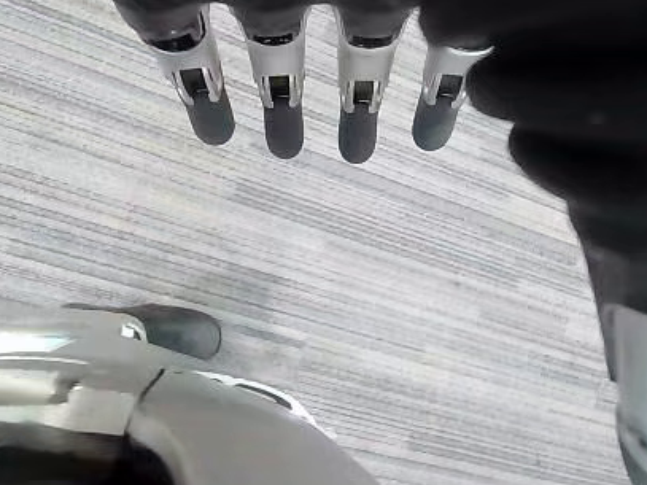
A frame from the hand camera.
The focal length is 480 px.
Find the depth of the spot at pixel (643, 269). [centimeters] 6.7 centimeters
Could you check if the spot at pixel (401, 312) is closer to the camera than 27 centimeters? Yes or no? no
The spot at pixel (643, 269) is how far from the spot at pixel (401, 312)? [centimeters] 60.6 centimeters
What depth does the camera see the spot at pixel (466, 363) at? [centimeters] 68.3 centimeters
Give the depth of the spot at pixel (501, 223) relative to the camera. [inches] 28.2 inches
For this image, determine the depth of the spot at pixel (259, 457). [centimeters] 11.2 centimeters
